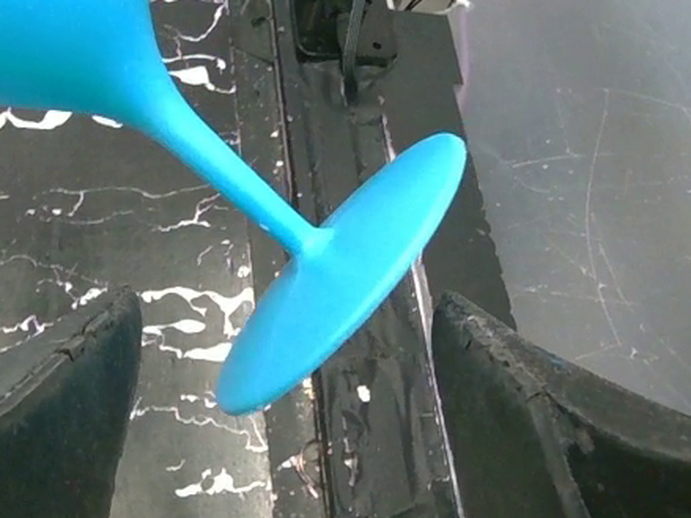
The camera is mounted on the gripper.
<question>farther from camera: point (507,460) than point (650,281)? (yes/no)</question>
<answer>No</answer>
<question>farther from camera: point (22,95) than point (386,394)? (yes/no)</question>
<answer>No</answer>
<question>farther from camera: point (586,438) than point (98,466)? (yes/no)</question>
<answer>No</answer>
